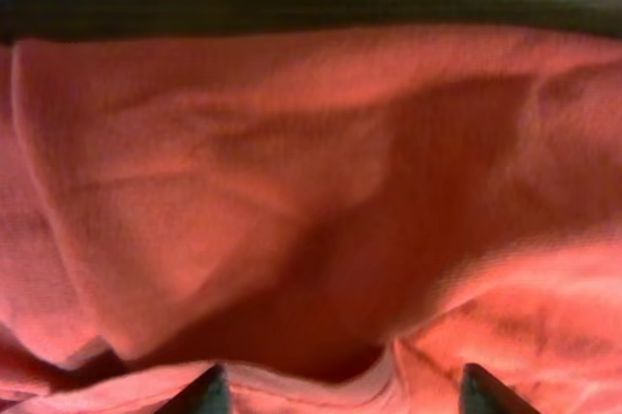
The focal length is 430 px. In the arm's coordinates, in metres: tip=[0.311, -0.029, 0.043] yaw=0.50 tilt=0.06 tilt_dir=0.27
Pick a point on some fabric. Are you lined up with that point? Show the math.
Fabric: pixel (354, 208)
Where the gripper would land: (340, 327)
Error right in the image: about 0.004 m
Error up in the image: about 0.028 m
Image right, in the arm's axes = (cos(yaw), sin(yaw)) = (cos(0.50), sin(0.50)) = (0.878, 0.479)
Image up, in the arm's axes = (-sin(yaw), cos(yaw)) = (-0.479, 0.878)
Move = error right * image right + error up * image up = 0.004 * (0.878, 0.479) + 0.028 * (-0.479, 0.878) = (-0.010, 0.027) m
New position = tip + move = (0.311, -0.029) + (-0.010, 0.027) = (0.301, -0.002) m
Distance to move = sqrt((-0.010)^2 + 0.027^2) = 0.029 m
Lined up (within 0.02 m)? 0.029 >= 0.02, so no
